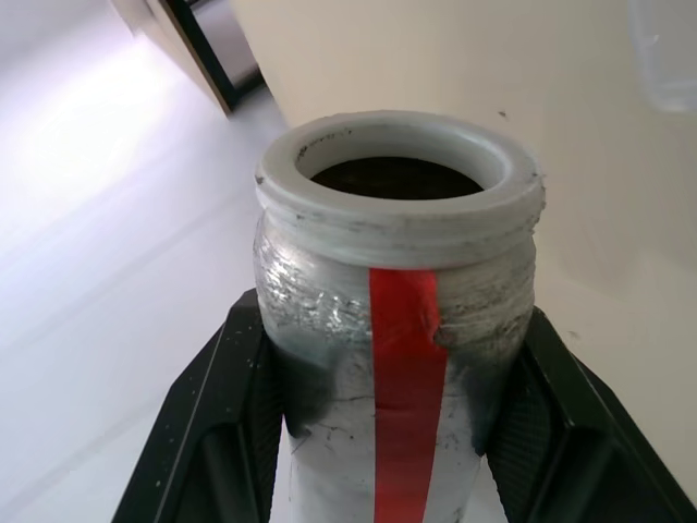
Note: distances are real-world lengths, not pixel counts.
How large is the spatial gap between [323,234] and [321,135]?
2.2 centimetres

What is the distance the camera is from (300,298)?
0.199 ft

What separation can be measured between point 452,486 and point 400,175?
0.058 meters

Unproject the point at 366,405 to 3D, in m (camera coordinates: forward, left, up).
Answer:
(0.064, -0.003, -0.021)

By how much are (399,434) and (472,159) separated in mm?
45

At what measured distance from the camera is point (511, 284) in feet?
0.199

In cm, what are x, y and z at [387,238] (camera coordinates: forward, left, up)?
(5.4, -0.5, 0.3)

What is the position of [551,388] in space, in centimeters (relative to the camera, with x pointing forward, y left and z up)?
(6.1, -2.9, -1.8)

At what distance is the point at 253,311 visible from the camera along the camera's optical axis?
76 mm

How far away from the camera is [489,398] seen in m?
0.067

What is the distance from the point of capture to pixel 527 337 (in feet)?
0.233

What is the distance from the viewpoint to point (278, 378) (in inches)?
2.93

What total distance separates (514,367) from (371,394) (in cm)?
2.5

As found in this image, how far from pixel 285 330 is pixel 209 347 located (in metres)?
0.014

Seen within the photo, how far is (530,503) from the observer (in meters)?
0.067

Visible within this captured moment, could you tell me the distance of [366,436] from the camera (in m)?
0.068

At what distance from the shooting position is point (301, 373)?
0.221ft

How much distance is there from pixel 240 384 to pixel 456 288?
0.110ft
